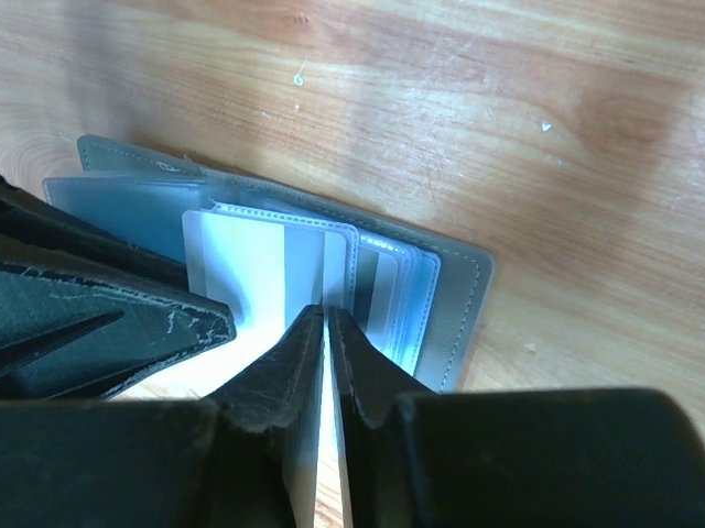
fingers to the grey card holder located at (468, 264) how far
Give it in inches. 2.0 inches
